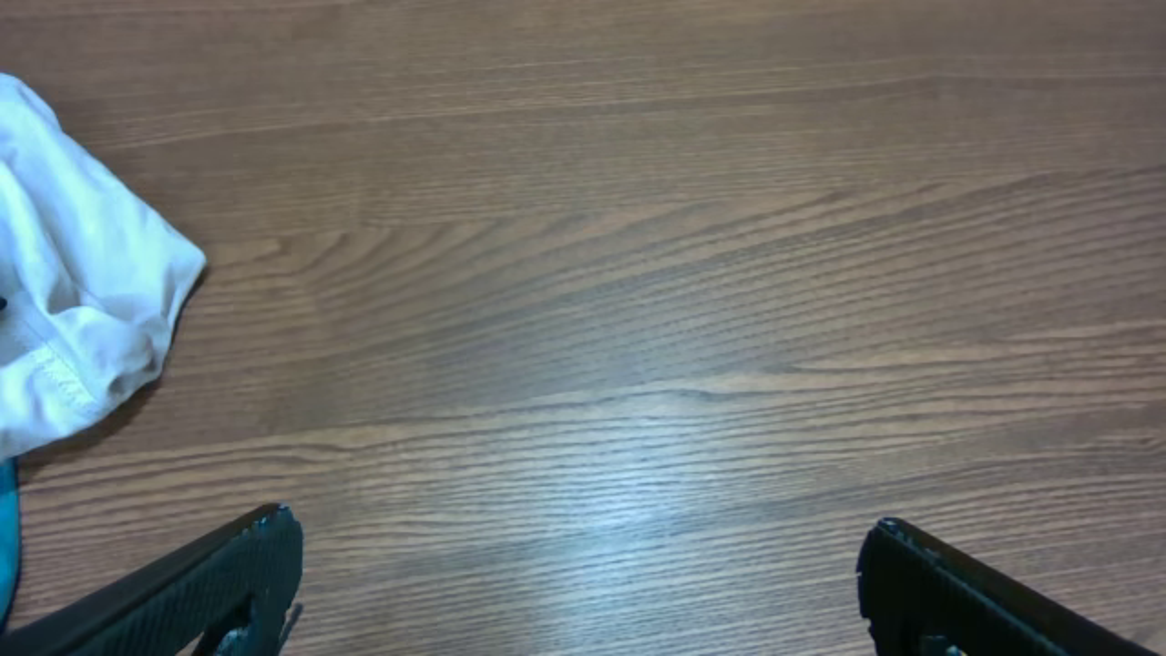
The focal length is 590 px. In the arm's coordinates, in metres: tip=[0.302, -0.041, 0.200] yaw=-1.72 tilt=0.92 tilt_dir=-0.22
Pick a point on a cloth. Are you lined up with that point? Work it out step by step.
Cloth: at (99, 265)
Going straight down, the gripper lands at: (543, 593)
Offset right in the picture ≈ -0.229 m
Offset up in the picture ≈ 0.148 m
Picture right, in the arm's axes = (cos(yaw), sin(yaw)) = (cos(-1.72), sin(-1.72)) = (-0.149, -0.989)
Picture up, in the arm's axes = (-sin(yaw), cos(yaw)) = (0.989, -0.149)
Move = offset right · picture right + offset up · picture up = -0.229 · (-0.149, -0.989) + 0.148 · (0.989, -0.149) = (0.180, 0.204) m
Goal = tip + move = (0.302, -0.041) + (0.180, 0.204) = (0.482, 0.163) m
Distance to move = √(0.180² + 0.204²) = 0.272 m
Lined up (within 0.02 m)? 0.272 ≥ 0.02, so no
